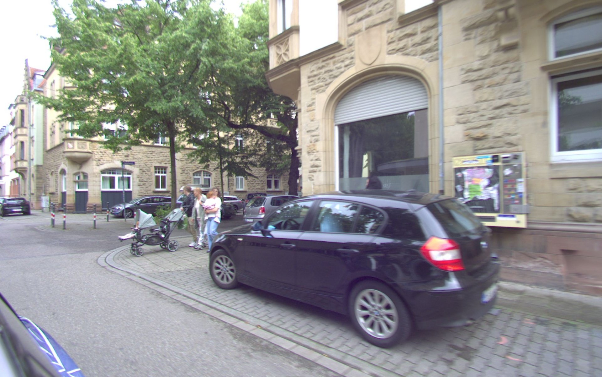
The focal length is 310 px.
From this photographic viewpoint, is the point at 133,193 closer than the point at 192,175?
Yes

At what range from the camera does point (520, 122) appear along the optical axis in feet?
14.7

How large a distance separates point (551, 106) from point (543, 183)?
3.41 ft

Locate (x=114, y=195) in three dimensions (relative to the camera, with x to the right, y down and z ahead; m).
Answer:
(-14.17, 0.65, 24.36)

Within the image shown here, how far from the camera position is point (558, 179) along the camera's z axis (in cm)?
422

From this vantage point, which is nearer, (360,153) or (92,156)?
(360,153)

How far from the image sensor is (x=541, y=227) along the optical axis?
14.0 ft

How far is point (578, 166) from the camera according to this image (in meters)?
4.15

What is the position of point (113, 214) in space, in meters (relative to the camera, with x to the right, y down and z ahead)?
(-12.25, 1.77, 20.91)

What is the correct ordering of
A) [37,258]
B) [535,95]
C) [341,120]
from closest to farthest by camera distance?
[535,95] → [341,120] → [37,258]

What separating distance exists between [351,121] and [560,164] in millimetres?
3785

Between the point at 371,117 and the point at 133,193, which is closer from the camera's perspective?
the point at 371,117

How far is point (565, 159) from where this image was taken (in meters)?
4.35

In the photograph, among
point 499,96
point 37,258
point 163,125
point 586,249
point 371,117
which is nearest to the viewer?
point 586,249

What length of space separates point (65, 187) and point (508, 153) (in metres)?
30.5

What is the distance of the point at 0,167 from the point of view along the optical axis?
56364 millimetres

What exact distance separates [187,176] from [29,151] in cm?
2167

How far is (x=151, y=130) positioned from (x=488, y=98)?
1449 centimetres

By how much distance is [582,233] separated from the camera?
399 centimetres

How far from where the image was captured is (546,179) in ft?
14.0

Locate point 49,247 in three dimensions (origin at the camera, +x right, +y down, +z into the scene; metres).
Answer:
(-7.35, 1.72, 9.31)

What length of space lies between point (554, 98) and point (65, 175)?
101 feet

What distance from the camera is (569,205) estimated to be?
4152 millimetres
